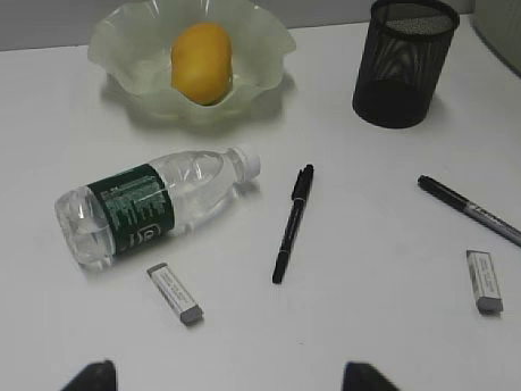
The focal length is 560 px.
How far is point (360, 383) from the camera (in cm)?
10.5
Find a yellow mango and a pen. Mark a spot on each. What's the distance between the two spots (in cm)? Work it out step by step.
Yellow mango: pixel (200, 50), depth ≈ 55.9 cm
Pen: pixel (427, 184), depth ≈ 50.9 cm
Offset in the image plane ≈ 25.0 cm
Depth offset = 55.9 − 50.9 = 5.0 cm
Distance = √(offset in the image plane² + depth offset²) = √(25.0² + 5.0²) = 25.5 cm
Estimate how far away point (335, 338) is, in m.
0.407
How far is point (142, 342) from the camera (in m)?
0.402
